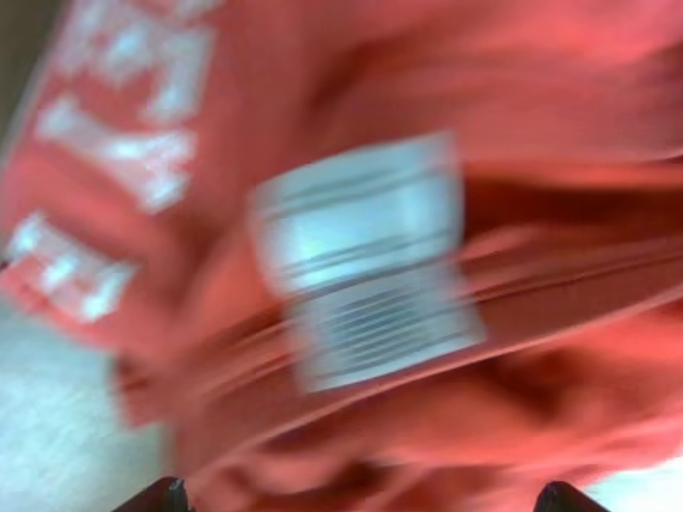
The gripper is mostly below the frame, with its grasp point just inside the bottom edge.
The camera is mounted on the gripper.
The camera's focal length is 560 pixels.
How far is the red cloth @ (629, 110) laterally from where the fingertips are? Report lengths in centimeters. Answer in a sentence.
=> The horizontal offset in the image from the tool tip to the red cloth is 7.5 centimetres to the right.
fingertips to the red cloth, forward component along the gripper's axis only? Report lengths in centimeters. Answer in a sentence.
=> The remaining forward travel before the fingers are even with the red cloth is 9.2 centimetres.
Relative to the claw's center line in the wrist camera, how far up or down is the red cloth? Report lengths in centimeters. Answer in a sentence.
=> Looking through the wrist camera, the vertical separation between the gripper's forward line and the red cloth is 5.7 centimetres up.
